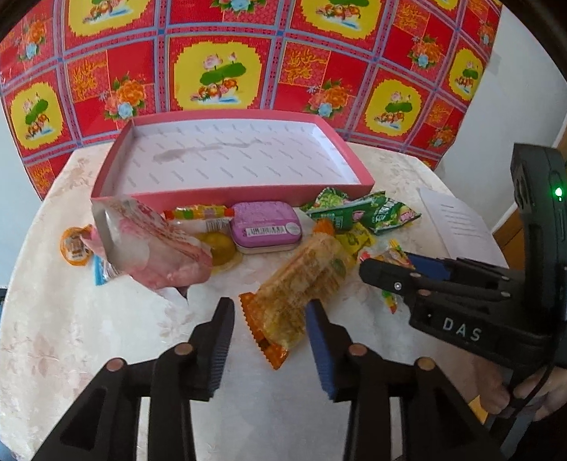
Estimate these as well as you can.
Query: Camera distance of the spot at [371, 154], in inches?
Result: roughly 14.2 inches
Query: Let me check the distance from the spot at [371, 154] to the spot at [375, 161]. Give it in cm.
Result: roughly 2.0 centimetres
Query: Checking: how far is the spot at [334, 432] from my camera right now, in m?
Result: roughly 0.109 metres
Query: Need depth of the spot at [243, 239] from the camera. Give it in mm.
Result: roughly 175 millimetres
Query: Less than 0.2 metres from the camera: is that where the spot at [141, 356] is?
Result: yes
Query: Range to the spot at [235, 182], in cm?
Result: roughly 23.8 centimetres
